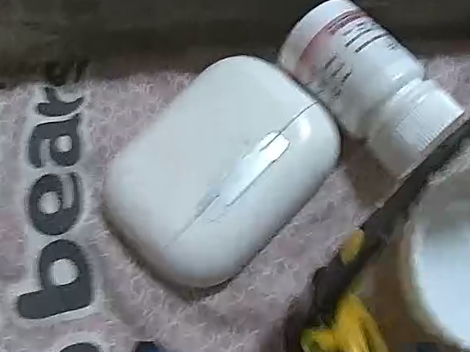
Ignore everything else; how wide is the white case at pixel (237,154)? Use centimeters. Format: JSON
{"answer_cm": 5.8}

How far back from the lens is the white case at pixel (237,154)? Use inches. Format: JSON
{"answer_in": 4.7}

